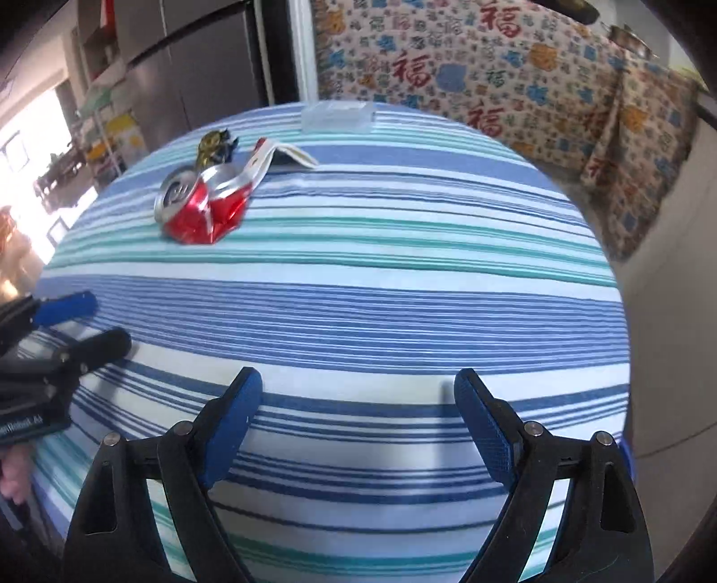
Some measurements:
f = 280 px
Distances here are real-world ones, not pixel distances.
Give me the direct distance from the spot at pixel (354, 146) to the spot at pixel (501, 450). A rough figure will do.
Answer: ~285 mm.
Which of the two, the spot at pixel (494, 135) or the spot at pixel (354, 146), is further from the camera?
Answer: The spot at pixel (494, 135).
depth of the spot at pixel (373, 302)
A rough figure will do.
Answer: ~141 mm.
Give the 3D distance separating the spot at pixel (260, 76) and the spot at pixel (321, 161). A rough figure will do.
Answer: ~778 mm.
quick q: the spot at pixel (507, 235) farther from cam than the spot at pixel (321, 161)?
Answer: No.
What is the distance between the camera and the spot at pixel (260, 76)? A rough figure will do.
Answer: ~653 mm.
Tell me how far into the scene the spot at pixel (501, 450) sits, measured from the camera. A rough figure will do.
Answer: ~64 mm.
